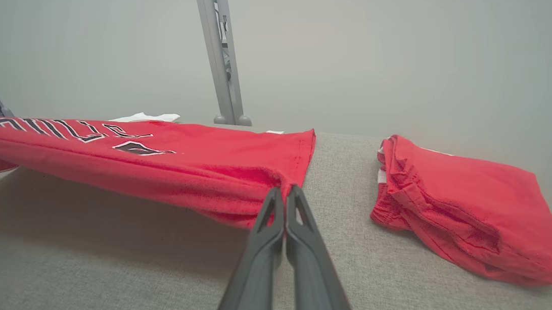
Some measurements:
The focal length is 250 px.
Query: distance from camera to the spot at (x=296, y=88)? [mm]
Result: 683 millimeters.
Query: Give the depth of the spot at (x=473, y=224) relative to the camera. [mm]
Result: 176 millimeters.
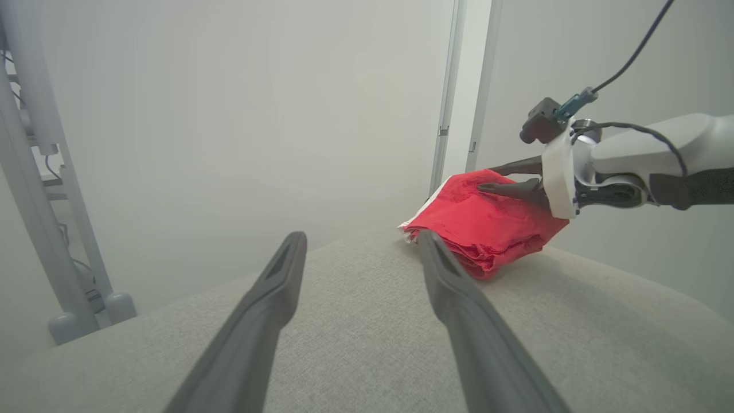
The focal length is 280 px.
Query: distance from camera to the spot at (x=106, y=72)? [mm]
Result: 395 millimeters.
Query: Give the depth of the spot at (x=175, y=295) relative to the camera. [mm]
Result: 566 millimeters.
